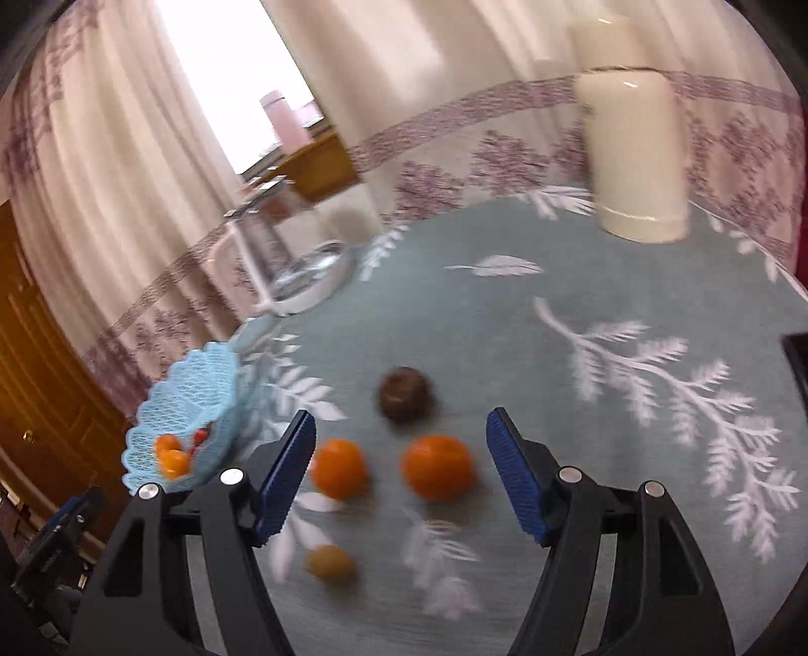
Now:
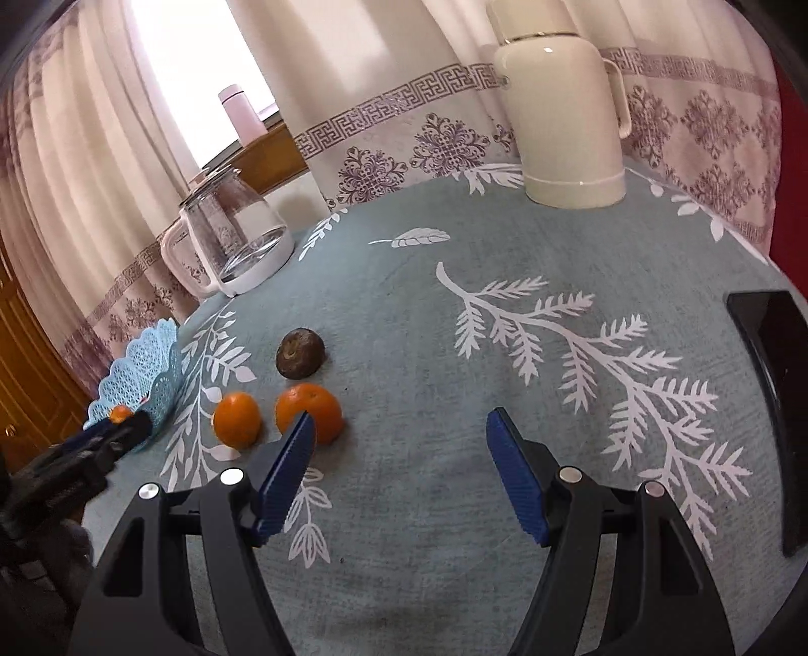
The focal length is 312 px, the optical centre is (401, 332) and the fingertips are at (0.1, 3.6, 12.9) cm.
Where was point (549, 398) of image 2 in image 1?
[662, 439]
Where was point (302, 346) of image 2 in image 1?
[410, 389]
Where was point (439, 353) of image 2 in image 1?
[558, 397]
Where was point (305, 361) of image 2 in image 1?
[415, 405]
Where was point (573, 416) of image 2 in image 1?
[682, 454]
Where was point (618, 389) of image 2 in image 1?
[712, 428]
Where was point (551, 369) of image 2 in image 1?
[661, 412]
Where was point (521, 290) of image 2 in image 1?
[626, 333]
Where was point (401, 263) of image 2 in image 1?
[492, 295]
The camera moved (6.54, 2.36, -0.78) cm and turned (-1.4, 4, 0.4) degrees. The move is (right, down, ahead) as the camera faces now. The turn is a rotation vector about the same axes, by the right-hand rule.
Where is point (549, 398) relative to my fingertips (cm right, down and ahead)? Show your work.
In image 1: (662, 439)
Lens distortion: too large to triangulate
Depth by eye ≈ 14.0 cm
Right of the camera ≈ 7.3 cm
Down from the camera ≈ 3.3 cm
From the fingertips = (right, down, depth) - fingertips = (7.3, 3.3, 14.0) - (0.1, 3.6, 12.9) = (7.2, -0.3, 1.1) cm
Is that point where the fingertips would close? no
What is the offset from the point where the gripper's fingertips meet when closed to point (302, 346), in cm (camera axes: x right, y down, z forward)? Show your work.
In image 1: (410, 389)
Lens distortion: small
With the camera's turn undone = (410, 389) rotated by (1.4, -4, -0.4) degrees = (389, 381)
Shift in x = 389 - 302 = 87 px
Pixels from centre = 389 - 401 = -12 px
Depth = (focal length × move right - pixels from centre × move ahead) / shift = (312 × 6.54 - (-12) × (-0.78)) / 87 = (2040.48 - 9.36) / 87 = 2031.12 / 87 = 23.3 cm
Right of the camera ≈ -7.7 cm
Down from the camera ≈ 1.1 cm
From the fingertips = (right, down, depth) - fingertips = (-7.7, 1.1, 23.3) - (0.1, 3.6, 12.9) = (-7.8, -2.5, 10.4) cm
Is that point where the fingertips would close? no
